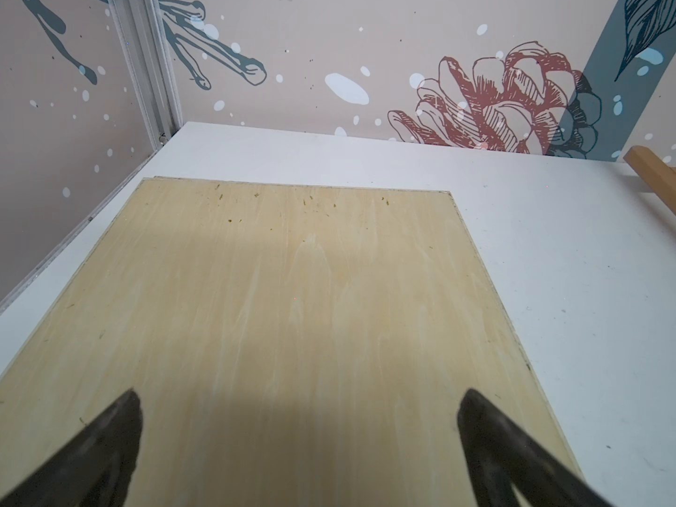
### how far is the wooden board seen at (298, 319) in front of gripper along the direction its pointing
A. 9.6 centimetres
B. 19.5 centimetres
A

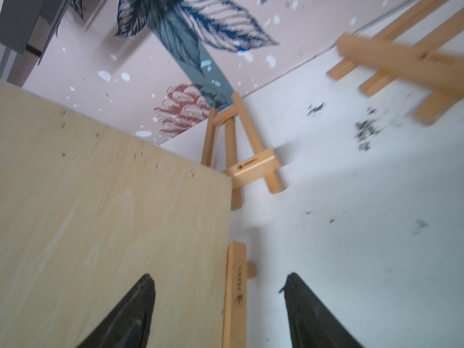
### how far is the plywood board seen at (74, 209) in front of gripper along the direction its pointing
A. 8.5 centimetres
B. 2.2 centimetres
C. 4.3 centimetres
A

